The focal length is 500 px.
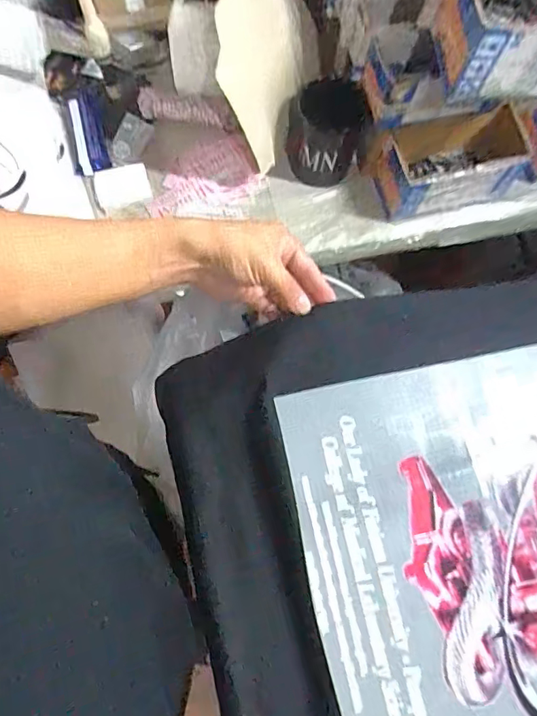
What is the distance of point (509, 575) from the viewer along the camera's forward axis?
409 mm

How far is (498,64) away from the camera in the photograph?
496 mm

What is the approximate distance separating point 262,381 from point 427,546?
0.197 m

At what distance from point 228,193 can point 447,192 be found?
27.7cm

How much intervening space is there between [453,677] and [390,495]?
0.146 m

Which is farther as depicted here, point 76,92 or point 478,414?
point 76,92

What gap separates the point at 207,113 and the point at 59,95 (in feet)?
0.710

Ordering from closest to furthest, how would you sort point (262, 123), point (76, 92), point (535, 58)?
point (535, 58)
point (262, 123)
point (76, 92)

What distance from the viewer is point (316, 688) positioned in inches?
14.96

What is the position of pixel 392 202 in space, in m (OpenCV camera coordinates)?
(0.154, -0.193, 0.654)

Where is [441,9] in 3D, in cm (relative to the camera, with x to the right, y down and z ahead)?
(16.8, -34.0, 53.2)

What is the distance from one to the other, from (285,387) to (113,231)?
193mm

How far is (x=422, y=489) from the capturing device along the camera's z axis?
430mm

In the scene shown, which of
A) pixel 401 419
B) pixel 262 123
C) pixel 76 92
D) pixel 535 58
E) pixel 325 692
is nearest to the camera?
pixel 325 692

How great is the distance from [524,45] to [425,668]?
0.539 m

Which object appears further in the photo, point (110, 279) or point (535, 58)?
point (535, 58)

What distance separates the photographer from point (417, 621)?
1.285 feet

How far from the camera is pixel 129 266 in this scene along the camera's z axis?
1.302 ft

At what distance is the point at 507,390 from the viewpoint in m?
0.465

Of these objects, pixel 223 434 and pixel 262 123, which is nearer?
pixel 223 434

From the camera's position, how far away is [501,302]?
47.9 cm

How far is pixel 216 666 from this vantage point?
395mm

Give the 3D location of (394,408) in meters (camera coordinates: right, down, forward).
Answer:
(0.111, 0.047, 0.450)
